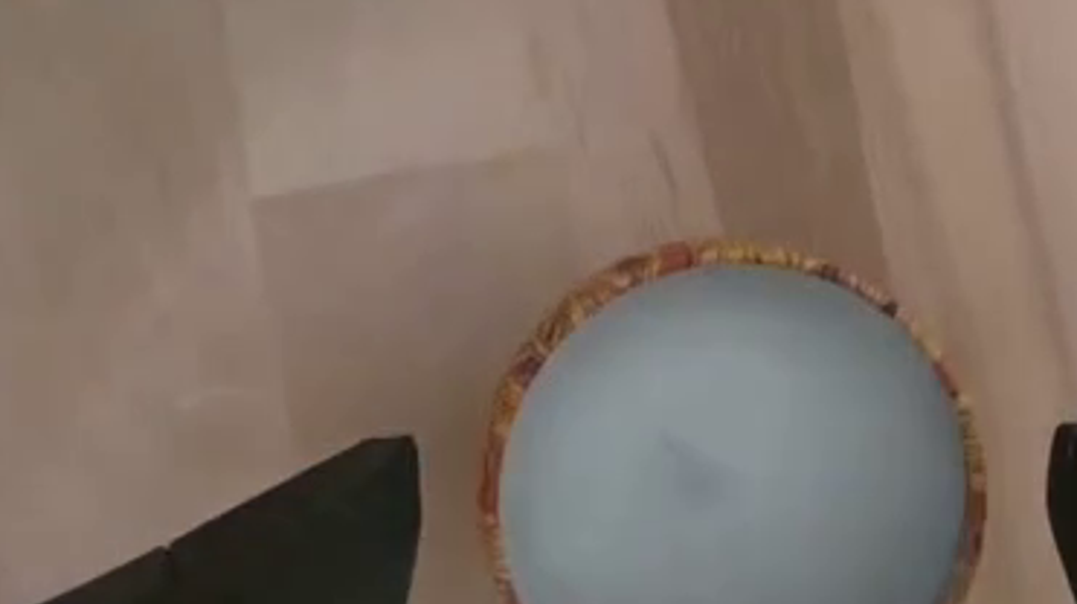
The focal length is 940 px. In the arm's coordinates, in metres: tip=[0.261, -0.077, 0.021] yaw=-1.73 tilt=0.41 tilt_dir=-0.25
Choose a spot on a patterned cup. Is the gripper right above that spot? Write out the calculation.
Patterned cup: pixel (727, 498)
Going straight down, the gripper lands at: (740, 463)
Error right in the picture ≈ -0.001 m
Error up in the picture ≈ -0.004 m
Picture right, in the arm's axes = (cos(yaw), sin(yaw)) = (cos(-1.73), sin(-1.73)) = (-0.159, -0.987)
Picture up, in the arm's axes = (-sin(yaw), cos(yaw)) = (0.987, -0.159)
Move = error right × picture right + error up × picture up = -0.001 × (-0.159, -0.987) + (-0.004) × (0.987, -0.159) = (-0.004, 0.002) m
Goal = tip + move = (0.261, -0.077) + (-0.004, 0.002) = (0.257, -0.075) m
Distance to move = √((-0.004)² + 0.002²) = 0.004 m
Lined up (within 0.02 m)? 0.004 < 0.02, so yes
